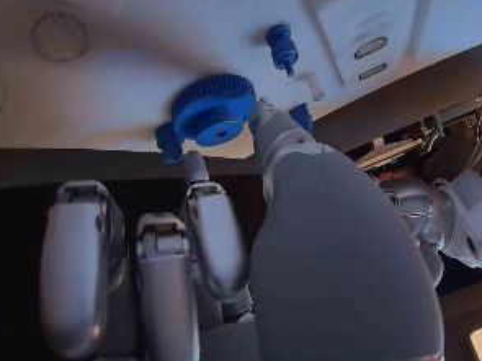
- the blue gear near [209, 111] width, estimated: 6 centimeters
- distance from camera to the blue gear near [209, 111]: 14 centimeters
